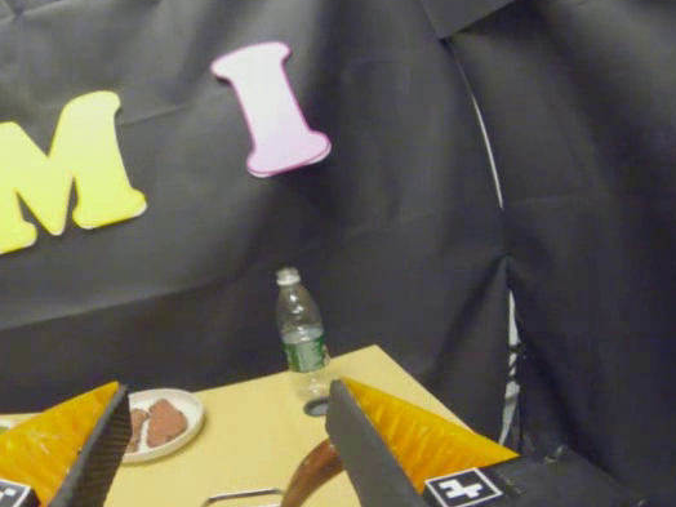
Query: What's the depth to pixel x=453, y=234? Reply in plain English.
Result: Looking through the camera, pixel x=453, y=234 is about 0.887 m away.
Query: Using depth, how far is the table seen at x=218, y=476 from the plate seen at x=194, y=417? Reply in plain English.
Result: Measured point to point, the table seen at x=218, y=476 and the plate seen at x=194, y=417 are 0.152 m apart.
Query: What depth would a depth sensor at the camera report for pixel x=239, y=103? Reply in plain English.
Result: By my estimate, pixel x=239, y=103 is 0.761 m from the camera.
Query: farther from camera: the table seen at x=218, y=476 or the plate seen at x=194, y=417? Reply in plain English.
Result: Given the table seen at x=218, y=476 and the plate seen at x=194, y=417, the farther one from the lens is the plate.
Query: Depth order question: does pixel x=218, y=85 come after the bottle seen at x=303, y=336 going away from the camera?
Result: Yep
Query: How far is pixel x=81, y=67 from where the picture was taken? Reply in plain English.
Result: Looking through the camera, pixel x=81, y=67 is about 0.674 m away.
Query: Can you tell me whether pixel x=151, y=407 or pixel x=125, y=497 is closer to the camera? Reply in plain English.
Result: Of pixel x=151, y=407 and pixel x=125, y=497, the one in front from the camera's view is pixel x=125, y=497.
